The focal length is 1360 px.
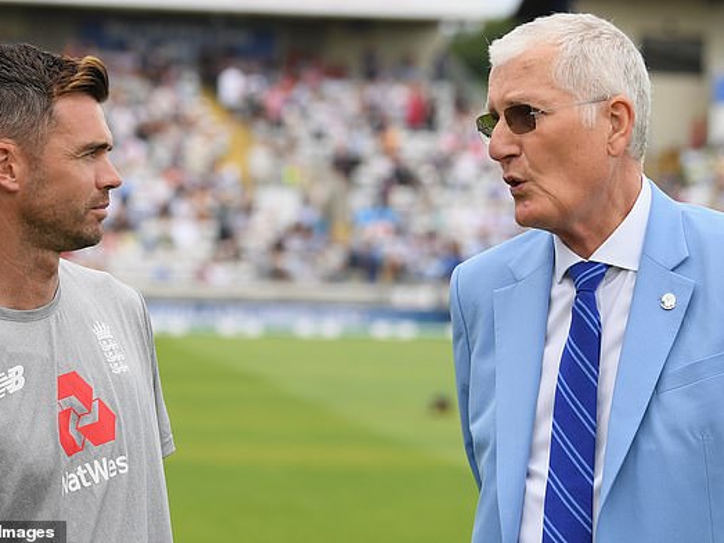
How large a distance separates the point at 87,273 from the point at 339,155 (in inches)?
979

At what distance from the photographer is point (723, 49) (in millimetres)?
32447

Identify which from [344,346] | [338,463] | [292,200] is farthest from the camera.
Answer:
[292,200]

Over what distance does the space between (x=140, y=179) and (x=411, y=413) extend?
12.9m

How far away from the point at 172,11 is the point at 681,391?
110 feet

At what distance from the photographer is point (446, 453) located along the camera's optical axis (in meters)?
12.4

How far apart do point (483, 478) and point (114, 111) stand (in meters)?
26.2

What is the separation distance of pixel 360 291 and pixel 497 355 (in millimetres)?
19530

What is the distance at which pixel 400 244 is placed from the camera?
966 inches

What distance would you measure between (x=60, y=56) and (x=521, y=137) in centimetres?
106

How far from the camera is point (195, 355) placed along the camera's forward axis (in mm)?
18396

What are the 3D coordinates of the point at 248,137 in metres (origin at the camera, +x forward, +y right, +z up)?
(29.83, -2.50, 2.94)

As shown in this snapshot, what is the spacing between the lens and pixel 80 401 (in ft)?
9.66

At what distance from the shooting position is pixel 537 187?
120 inches

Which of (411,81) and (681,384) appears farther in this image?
(411,81)

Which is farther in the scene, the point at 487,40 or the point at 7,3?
the point at 7,3

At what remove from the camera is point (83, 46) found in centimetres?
3405

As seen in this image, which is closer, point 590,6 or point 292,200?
point 292,200

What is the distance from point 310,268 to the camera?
23612 mm

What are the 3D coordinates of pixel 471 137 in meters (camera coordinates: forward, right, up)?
(29.59, 2.39, 2.92)

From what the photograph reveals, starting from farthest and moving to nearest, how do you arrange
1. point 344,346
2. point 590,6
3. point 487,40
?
point 590,6 > point 344,346 > point 487,40

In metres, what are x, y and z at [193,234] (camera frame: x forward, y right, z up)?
(24.43, -3.04, 0.66)

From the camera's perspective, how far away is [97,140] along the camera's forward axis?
10.1 ft
